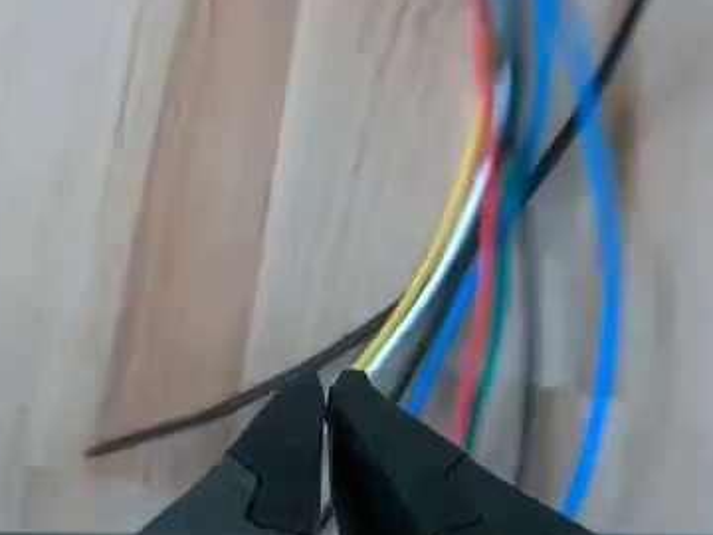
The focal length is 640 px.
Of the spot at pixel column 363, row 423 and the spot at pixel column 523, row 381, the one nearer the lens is the spot at pixel column 363, row 423.
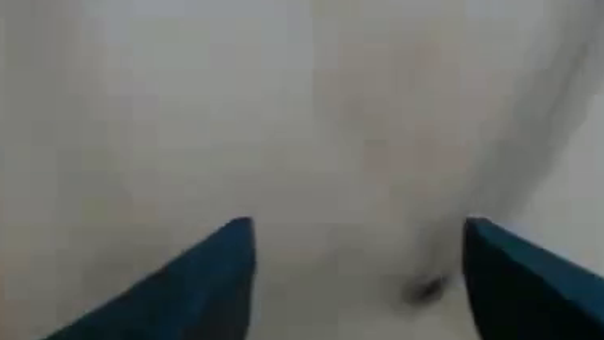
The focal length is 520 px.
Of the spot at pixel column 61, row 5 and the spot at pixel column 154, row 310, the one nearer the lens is the spot at pixel column 154, row 310.
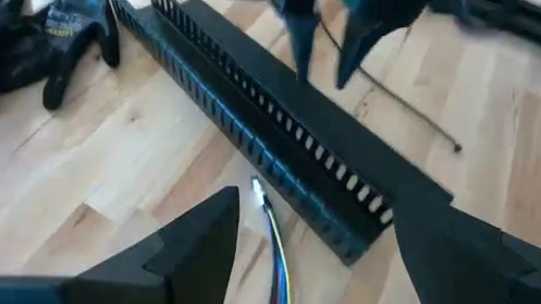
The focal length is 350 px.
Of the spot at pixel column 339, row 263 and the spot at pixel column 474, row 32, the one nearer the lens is the spot at pixel column 339, row 263.
